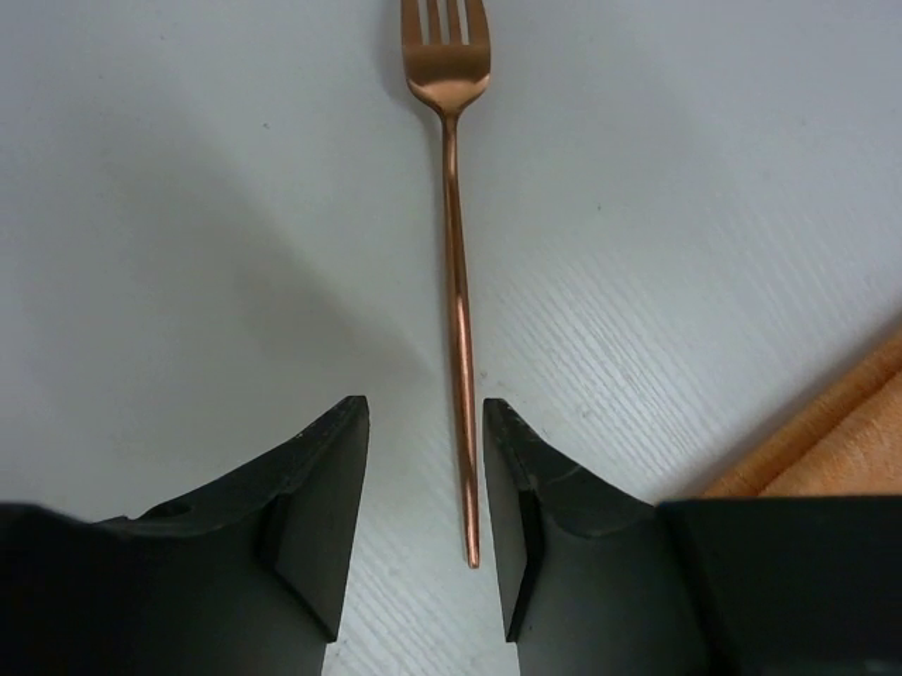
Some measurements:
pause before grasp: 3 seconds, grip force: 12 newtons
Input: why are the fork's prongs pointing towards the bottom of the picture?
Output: they aren't, the prongs point towards the top of the picture.
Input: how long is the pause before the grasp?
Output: 3 seconds
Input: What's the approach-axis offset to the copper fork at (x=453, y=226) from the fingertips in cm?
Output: 6.6 cm.
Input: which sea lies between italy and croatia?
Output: the adriatic sea lies between them.
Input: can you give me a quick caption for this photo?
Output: a copper-coloured fork lies on a pale surface in front of a dark gripper.
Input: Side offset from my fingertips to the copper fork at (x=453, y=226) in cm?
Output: Right 0.5 cm.
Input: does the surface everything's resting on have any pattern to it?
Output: yes, it has faint diagonal streaks and a few tiny dark specks.
